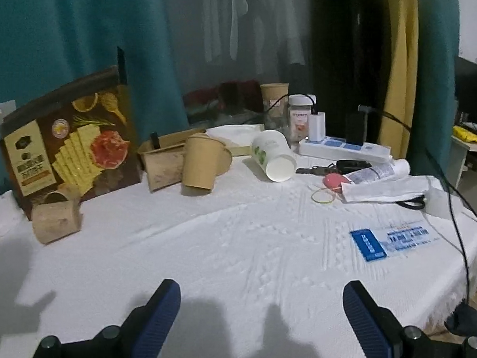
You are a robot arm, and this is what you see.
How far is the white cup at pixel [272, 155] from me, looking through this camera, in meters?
The z-distance from the camera to the white cup at pixel [272, 155] is 0.387 meters.
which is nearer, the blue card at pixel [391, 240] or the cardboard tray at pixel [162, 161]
Weighing the blue card at pixel [391, 240] against the cardboard tray at pixel [162, 161] for camera distance, the nearer is the blue card.
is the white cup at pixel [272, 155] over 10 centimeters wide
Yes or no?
No.
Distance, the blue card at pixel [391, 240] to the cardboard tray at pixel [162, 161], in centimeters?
The 3D distance between the blue card at pixel [391, 240] and the cardboard tray at pixel [162, 161] comes to 38.9 centimeters.
